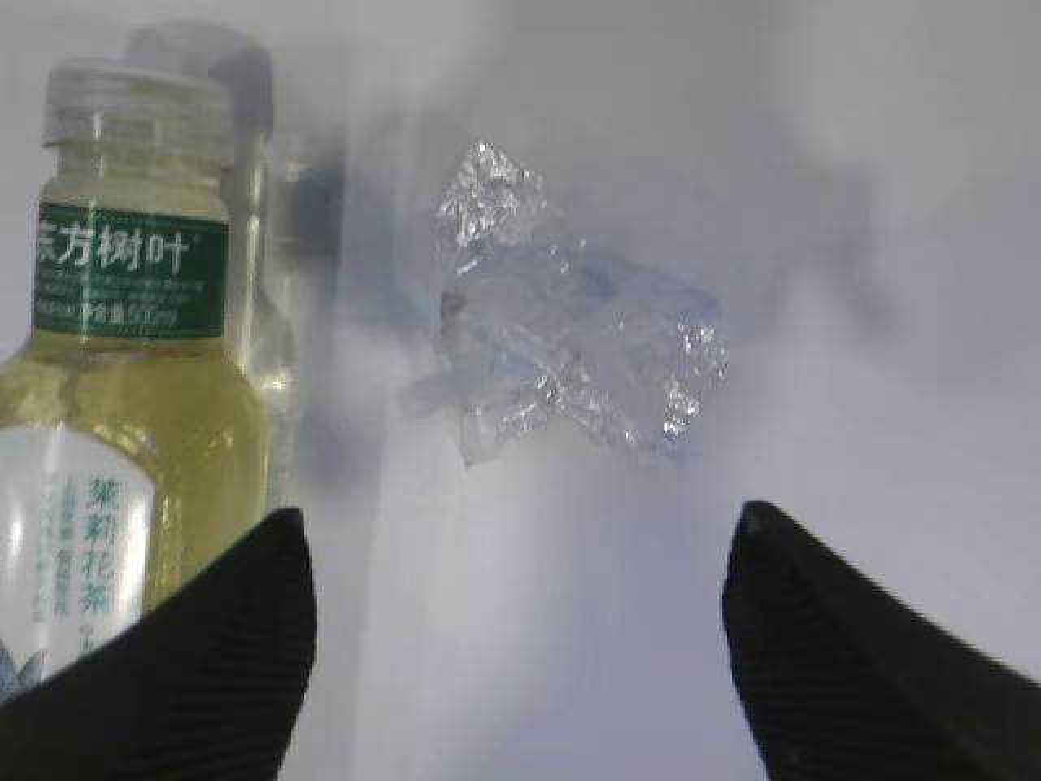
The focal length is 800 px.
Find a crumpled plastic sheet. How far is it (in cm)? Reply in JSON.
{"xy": [570, 342], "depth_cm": 21.3}
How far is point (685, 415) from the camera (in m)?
0.226
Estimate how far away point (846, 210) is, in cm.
22.0
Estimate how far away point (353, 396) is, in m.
0.226
